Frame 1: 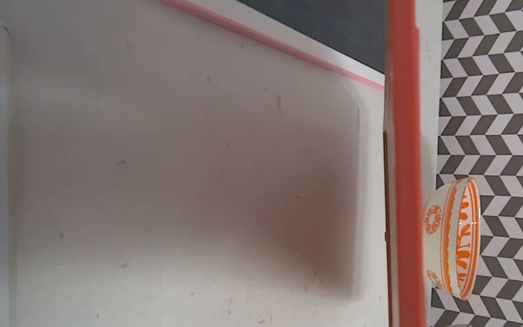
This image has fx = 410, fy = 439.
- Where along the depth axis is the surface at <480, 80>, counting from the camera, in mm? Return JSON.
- {"estimate_mm": 567}
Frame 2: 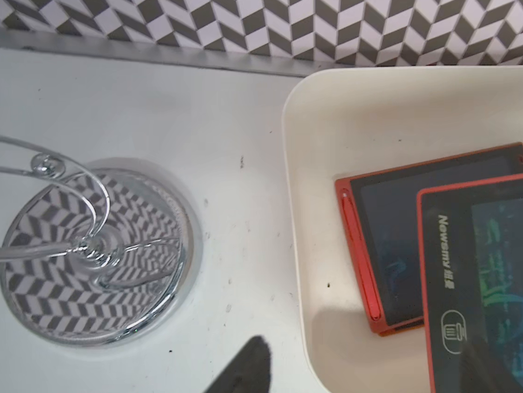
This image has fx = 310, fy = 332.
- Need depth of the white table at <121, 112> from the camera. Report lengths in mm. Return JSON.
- {"estimate_mm": 390}
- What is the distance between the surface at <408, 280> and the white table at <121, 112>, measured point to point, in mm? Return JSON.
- {"estimate_mm": 347}
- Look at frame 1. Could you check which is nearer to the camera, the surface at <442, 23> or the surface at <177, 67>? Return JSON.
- {"estimate": "surface at <177, 67>"}
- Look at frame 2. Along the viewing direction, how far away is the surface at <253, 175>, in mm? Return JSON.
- {"estimate_mm": 351}
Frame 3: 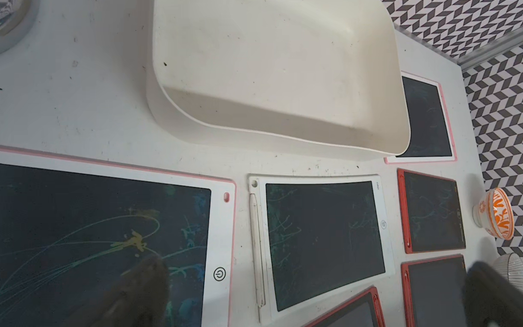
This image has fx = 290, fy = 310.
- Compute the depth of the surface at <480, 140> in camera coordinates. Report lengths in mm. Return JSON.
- {"estimate_mm": 792}
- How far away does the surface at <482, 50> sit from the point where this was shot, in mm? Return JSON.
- {"estimate_mm": 735}
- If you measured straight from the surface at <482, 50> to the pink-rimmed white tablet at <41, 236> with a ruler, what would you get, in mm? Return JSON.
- {"estimate_mm": 998}
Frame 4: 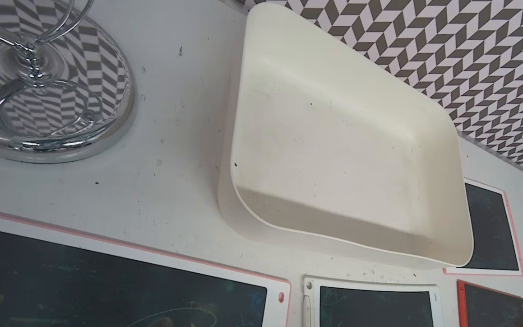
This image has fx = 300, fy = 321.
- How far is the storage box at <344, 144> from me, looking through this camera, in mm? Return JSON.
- {"estimate_mm": 474}
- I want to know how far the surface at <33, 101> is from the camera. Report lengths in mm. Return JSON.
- {"estimate_mm": 310}
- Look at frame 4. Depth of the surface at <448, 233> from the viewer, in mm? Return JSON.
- {"estimate_mm": 449}
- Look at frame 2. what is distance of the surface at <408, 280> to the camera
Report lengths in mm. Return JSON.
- {"estimate_mm": 273}
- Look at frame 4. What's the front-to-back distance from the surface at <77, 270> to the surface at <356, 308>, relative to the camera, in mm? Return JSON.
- {"estimate_mm": 97}
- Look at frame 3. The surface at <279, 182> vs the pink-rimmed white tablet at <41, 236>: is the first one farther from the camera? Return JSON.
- {"estimate": true}
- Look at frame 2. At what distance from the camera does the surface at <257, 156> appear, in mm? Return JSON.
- {"estimate_mm": 359}
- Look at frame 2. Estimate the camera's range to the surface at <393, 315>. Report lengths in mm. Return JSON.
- {"estimate_mm": 265}
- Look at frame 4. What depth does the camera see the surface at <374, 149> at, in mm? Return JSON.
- {"estimate_mm": 502}
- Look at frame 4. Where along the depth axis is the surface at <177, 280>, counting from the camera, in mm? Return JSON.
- {"estimate_mm": 311}
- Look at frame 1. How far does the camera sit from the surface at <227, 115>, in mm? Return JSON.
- {"estimate_mm": 183}
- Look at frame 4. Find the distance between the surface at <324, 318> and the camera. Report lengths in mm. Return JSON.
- {"estimate_mm": 355}
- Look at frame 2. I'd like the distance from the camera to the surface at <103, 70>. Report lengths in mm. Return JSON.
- {"estimate_mm": 413}
